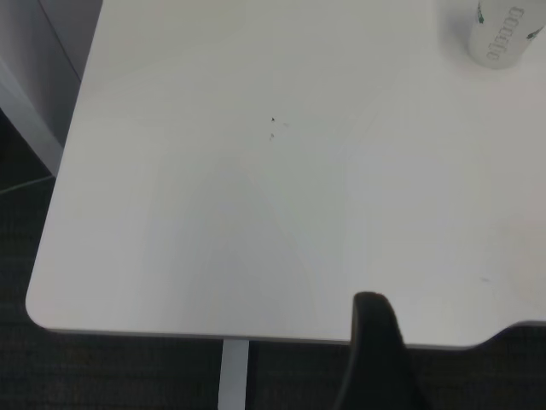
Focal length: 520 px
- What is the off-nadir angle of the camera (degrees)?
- 27 degrees
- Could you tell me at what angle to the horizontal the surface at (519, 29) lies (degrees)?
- 88 degrees
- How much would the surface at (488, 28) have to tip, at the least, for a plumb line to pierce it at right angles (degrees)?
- 90 degrees
